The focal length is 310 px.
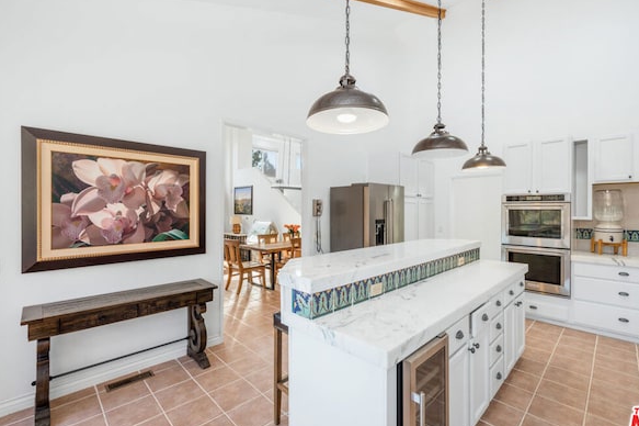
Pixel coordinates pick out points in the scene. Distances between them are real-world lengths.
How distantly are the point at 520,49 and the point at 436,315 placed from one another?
4749 mm

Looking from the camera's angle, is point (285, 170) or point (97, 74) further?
point (285, 170)

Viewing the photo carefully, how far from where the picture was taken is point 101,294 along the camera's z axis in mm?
2652

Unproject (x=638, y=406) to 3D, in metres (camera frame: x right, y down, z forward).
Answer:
(2.37, 1.44, 2.20)

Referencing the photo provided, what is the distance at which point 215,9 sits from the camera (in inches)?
124

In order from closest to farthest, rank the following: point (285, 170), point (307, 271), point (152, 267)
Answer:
point (307, 271) → point (152, 267) → point (285, 170)

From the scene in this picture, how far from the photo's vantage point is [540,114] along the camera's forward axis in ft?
14.0

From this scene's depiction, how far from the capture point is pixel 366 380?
51.6 inches

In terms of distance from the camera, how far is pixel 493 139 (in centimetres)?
472

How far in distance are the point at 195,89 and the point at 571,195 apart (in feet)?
14.6

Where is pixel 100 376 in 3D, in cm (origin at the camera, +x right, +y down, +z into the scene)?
(-185, 138, 269)

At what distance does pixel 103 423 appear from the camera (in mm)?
2207

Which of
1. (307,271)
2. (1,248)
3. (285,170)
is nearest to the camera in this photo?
(307,271)

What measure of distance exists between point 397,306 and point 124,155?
8.43 ft

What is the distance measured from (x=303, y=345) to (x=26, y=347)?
228 cm

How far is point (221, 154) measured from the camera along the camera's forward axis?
3.32 meters

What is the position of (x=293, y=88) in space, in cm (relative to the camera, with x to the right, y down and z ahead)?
(-33, -158, 390)

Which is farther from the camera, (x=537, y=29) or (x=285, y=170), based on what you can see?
(x=285, y=170)

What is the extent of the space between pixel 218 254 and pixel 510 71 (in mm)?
4904

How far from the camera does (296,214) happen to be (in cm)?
726

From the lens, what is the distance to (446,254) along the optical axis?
2515 mm

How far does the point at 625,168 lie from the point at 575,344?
2041 mm

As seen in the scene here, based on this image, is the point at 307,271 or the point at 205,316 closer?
the point at 307,271
